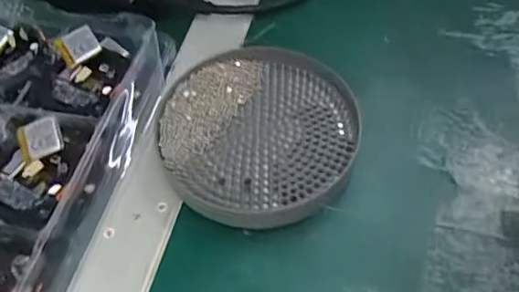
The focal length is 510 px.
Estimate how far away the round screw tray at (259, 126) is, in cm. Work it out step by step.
Endpoints: (158, 134), (360, 134)
Physical span ≈ 11.6 cm
Span in the image = 360 - 158 = 202 px
Depth = focal length · physical span / span in the image = 510 · 11.6 / 202 = 29.3 cm
